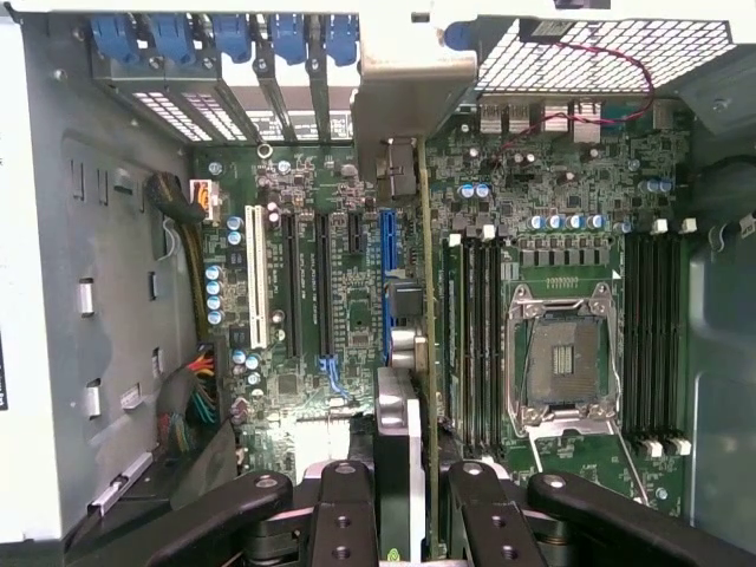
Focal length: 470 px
<question>Is the width of the processor socket above 1.4 inches?
[A] Yes
[B] No</question>
<answer>[A] Yes</answer>
<question>Can you tell me which is farther away, the motherboard or the blue clips?
[A] the motherboard
[B] the blue clips</question>
<answer>[A] the motherboard</answer>
<question>Is it the processor socket or the gpu that's closer to the camera?
[A] the processor socket
[B] the gpu</question>
<answer>[B] the gpu</answer>
